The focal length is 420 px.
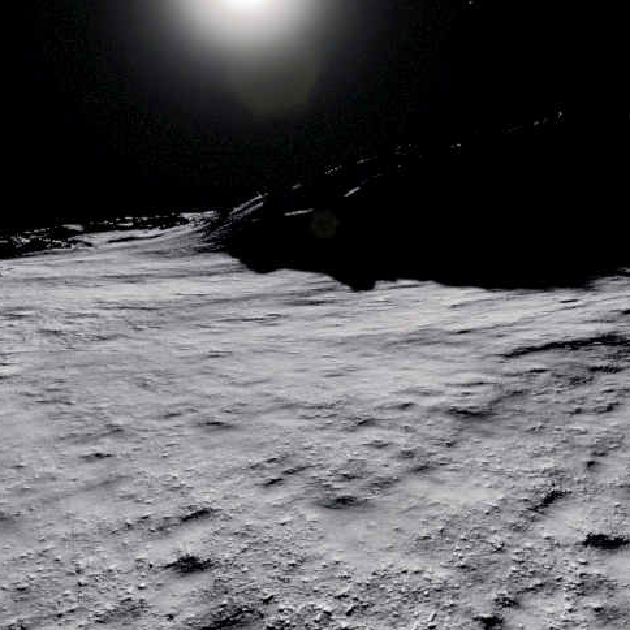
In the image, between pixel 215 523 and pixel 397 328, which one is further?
pixel 397 328

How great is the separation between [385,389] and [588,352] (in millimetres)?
6667

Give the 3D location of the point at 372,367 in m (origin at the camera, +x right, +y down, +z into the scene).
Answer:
(1.90, 1.67, 13.32)

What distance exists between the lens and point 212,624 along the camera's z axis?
17.3 feet

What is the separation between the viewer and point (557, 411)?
9494mm

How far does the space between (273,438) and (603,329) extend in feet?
39.6

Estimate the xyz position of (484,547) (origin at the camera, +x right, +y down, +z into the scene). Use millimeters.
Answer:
(2445, 3308, 5978)

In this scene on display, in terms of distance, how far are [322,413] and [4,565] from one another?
6.15 m

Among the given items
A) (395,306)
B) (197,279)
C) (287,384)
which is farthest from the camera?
(197,279)

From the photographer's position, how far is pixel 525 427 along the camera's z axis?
8985mm

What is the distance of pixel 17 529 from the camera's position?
723 centimetres

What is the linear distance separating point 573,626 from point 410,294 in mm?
19050

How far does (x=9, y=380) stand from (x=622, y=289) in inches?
940

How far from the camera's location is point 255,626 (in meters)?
5.20

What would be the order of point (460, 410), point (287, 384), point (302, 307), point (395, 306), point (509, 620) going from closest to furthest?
point (509, 620), point (460, 410), point (287, 384), point (395, 306), point (302, 307)

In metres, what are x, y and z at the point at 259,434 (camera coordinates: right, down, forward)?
(-1.20, 2.66, 9.66)

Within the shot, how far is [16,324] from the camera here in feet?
73.2

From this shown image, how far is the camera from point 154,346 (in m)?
17.2

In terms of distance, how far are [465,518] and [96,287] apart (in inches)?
1358

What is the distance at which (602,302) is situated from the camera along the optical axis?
16531mm

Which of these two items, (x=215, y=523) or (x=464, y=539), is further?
(x=215, y=523)

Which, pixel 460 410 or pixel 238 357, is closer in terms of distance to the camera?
pixel 460 410

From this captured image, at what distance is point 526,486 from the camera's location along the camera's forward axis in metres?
7.17
